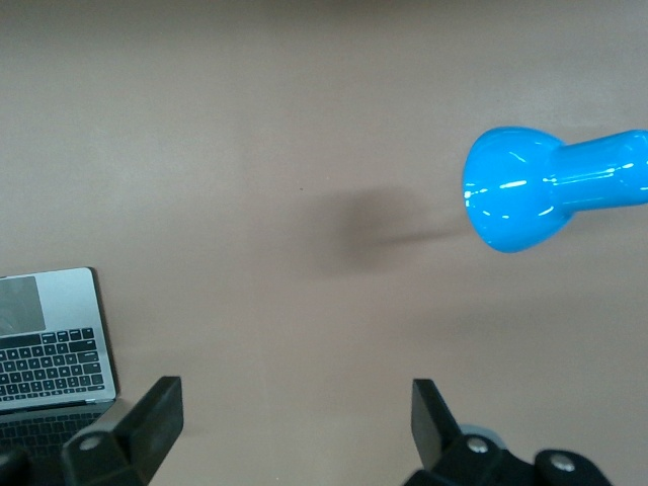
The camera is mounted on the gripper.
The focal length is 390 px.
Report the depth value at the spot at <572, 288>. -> 600 mm
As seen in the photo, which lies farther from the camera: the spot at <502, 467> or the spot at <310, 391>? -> The spot at <310, 391>
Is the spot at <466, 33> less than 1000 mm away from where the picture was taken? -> Yes
